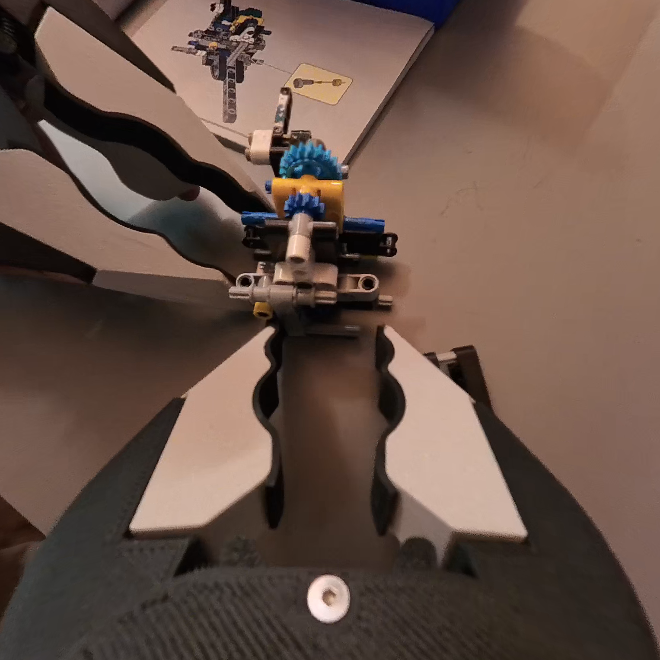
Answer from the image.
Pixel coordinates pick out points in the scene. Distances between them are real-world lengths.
The Euclidean distance from the spot at [626, 524] to the spot at [558, 470] measures 2.9 cm.
The distance between the lens and the spot at [626, 524] is 12.5 cm.
In this image, the depth of the spot at [293, 550] is roughly 12.9 cm.
